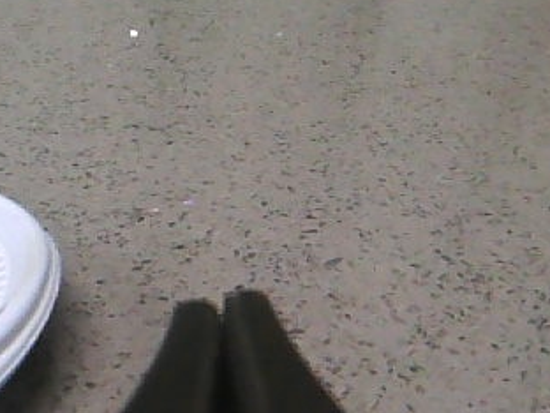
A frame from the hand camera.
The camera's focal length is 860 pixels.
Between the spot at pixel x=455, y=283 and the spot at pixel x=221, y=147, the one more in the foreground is the spot at pixel x=455, y=283.
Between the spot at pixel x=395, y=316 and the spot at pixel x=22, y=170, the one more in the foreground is the spot at pixel x=395, y=316.
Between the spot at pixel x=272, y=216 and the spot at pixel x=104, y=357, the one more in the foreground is the spot at pixel x=104, y=357.
